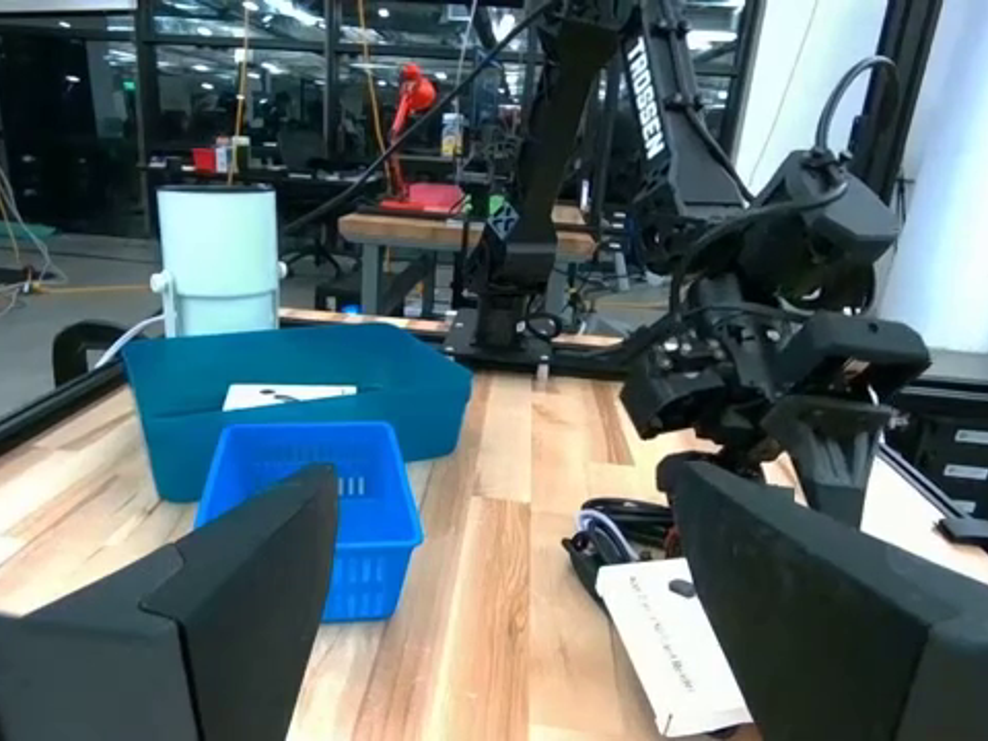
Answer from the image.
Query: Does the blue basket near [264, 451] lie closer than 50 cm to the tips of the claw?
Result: Yep
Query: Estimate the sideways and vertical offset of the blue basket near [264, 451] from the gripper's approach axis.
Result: 14.0 cm left; 14.7 cm down
